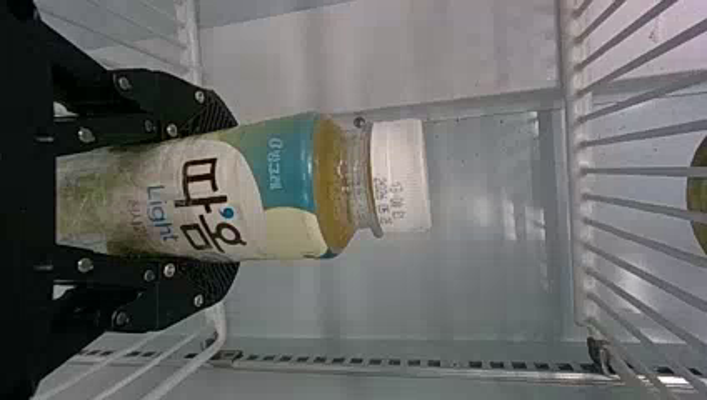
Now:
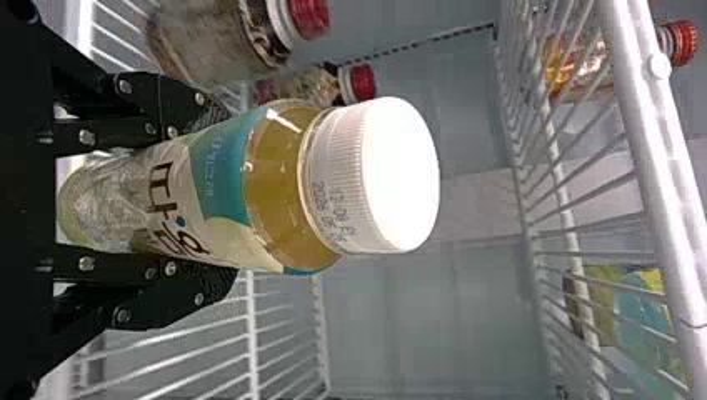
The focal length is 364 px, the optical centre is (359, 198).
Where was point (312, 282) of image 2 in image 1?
hidden
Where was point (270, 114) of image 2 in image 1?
moved
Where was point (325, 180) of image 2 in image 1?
moved
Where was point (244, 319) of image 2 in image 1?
out of view
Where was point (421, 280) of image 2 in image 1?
hidden
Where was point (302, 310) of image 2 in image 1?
hidden
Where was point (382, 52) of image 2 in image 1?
out of view
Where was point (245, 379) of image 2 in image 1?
out of view
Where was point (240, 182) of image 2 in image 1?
moved
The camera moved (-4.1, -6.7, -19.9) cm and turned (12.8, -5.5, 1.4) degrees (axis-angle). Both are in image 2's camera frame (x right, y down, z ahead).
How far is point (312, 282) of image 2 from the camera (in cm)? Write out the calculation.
In image 1: hidden, so can't triangulate
Estimated depth ~ 50.8 cm
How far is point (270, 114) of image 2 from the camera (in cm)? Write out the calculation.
In image 1: it moved, so can't triangulate
Estimated depth ~ 10.0 cm
